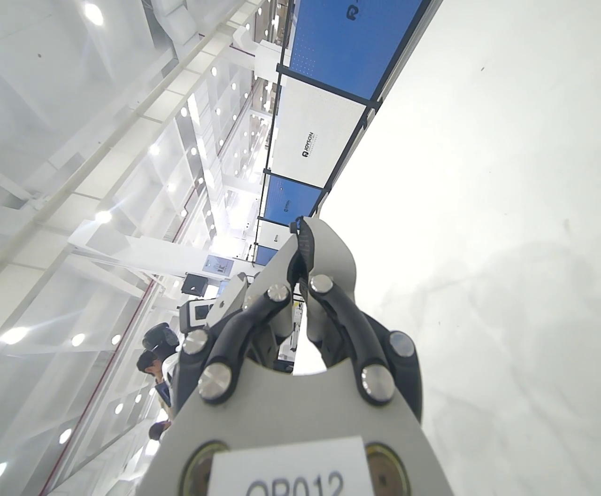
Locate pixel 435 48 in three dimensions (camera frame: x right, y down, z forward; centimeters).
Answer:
(18.3, -26.5, 29.3)

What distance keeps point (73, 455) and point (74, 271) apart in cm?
328.8

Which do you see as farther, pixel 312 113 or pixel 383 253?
pixel 312 113

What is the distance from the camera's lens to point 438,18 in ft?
1.003

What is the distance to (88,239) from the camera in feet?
10.043

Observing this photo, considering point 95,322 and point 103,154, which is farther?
point 95,322

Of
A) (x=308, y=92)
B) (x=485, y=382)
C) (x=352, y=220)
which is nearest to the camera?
(x=485, y=382)

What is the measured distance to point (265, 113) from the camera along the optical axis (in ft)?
19.548

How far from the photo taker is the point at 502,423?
0.115 m

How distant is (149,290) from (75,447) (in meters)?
2.827

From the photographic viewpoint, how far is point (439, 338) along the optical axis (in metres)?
0.168

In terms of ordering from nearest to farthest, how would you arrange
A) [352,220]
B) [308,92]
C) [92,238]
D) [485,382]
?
[485,382], [352,220], [308,92], [92,238]

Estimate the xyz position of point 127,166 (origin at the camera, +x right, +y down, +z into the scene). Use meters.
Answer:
(-2.971, -1.205, 3.491)

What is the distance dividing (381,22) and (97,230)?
14.452 ft

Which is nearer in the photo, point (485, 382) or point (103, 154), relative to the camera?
point (485, 382)

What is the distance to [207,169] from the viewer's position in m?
5.528

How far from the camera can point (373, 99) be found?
2.211m

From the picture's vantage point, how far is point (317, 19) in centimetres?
175.5

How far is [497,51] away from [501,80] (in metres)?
0.037

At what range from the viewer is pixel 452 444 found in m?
0.137

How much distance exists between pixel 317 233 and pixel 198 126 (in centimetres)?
611.7

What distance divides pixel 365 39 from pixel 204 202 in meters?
5.278

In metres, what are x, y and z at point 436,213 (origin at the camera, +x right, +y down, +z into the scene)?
(0.132, -0.024, 0.210)
